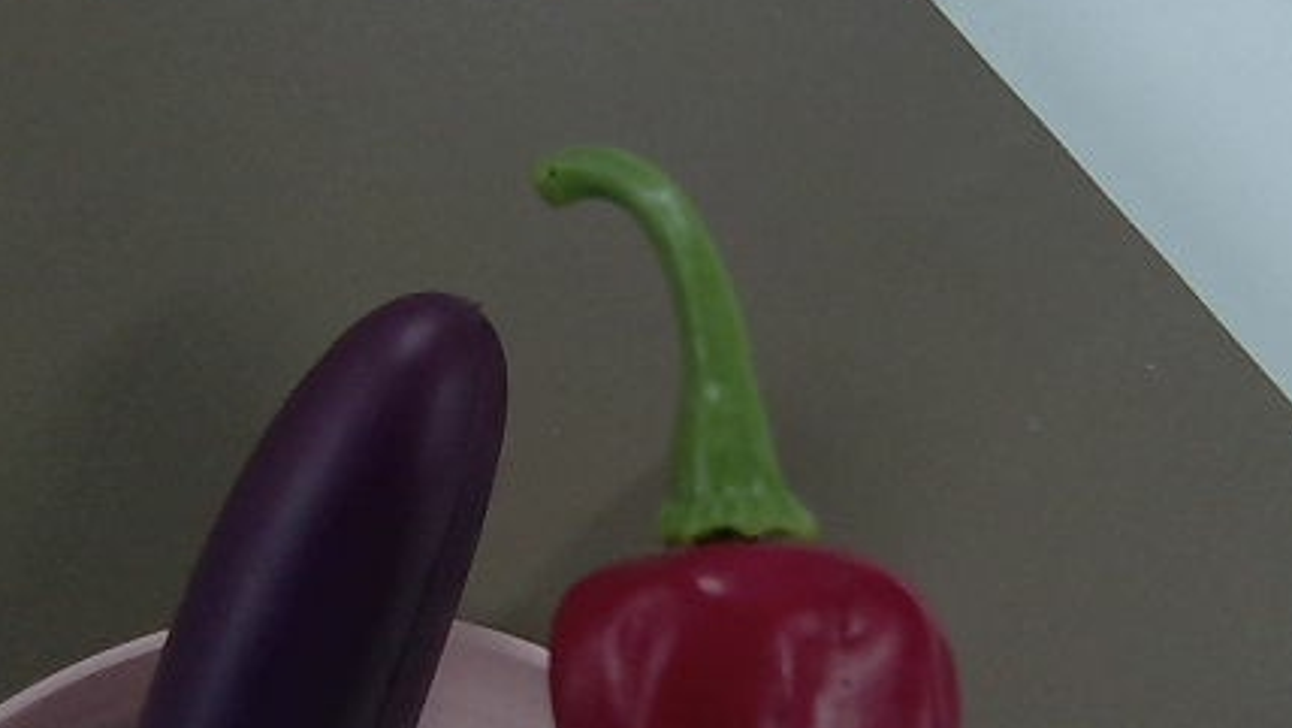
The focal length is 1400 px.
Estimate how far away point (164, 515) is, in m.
0.282
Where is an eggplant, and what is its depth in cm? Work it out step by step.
Pixel: (330, 578)
Edge pixels: (179, 606), (430, 684)
Apparent span = sqrt((430 - 179)^2 + (684 - 606)^2) = 263 px
Actual span ≈ 4.0 cm
Distance from the camera = focal length * actual span / apparent span = 1400 * 4.0 / 263 = 21.3 cm
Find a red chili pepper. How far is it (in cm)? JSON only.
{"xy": [759, 711], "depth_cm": 12.6}
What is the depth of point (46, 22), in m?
0.311
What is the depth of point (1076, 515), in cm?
28.5
